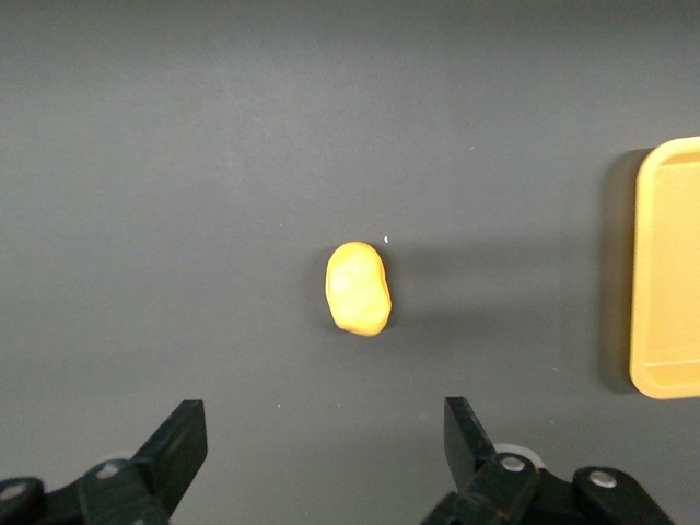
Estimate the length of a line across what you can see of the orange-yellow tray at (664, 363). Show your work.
Actual size ≈ 25.7 cm
Edges: (665, 143), (665, 397)
Size in pixels = 397 - 143 = 254 px
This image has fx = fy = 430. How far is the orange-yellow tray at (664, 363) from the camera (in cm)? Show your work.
Distance from the camera = focal length · actual size / size in pixels = 430 · 25.7 / 254 = 43.5 cm
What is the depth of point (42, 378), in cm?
45.7
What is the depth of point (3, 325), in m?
0.445
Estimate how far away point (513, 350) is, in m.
0.453
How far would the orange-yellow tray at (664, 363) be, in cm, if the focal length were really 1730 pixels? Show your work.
Distance from the camera = focal length · actual size / size in pixels = 1730 · 25.7 / 254 = 175.0 cm
